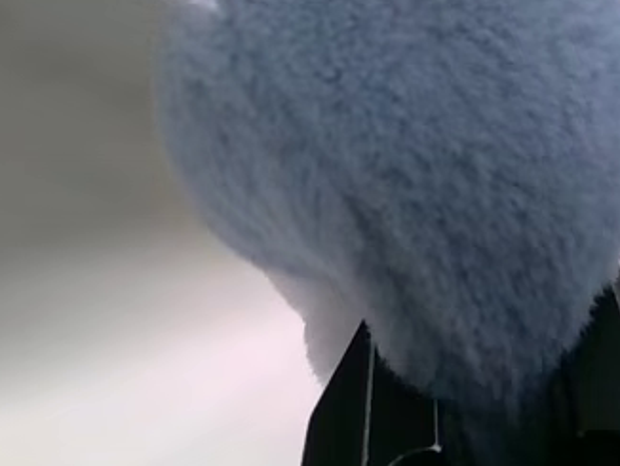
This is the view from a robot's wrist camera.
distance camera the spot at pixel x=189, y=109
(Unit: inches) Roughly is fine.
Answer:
3
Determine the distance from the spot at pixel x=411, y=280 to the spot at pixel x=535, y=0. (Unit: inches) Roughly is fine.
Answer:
1
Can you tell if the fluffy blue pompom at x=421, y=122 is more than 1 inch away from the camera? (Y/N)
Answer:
Y
